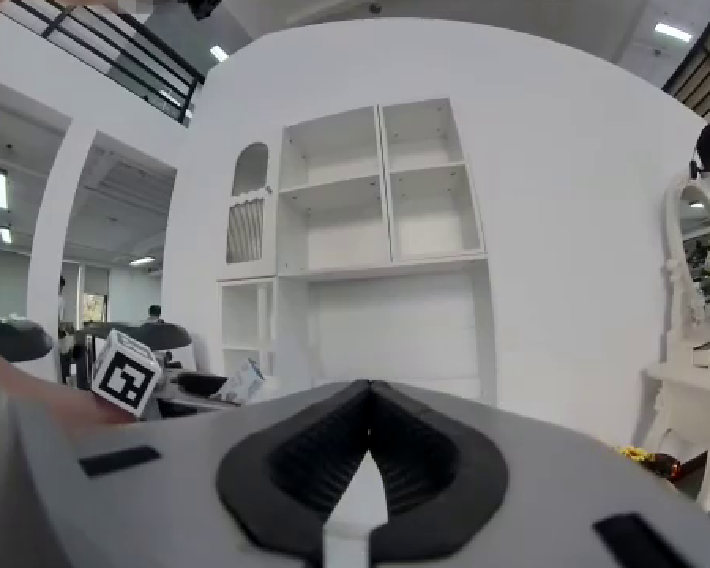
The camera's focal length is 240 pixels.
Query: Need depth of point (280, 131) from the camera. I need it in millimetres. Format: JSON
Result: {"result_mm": 870}
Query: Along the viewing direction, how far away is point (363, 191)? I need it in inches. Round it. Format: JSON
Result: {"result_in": 35}
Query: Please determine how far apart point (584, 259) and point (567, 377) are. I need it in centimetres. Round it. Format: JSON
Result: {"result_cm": 48}
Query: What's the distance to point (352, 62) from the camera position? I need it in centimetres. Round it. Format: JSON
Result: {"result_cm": 113}
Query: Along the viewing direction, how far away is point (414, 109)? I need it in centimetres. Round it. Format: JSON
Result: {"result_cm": 77}
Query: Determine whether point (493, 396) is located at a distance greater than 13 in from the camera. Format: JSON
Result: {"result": true}
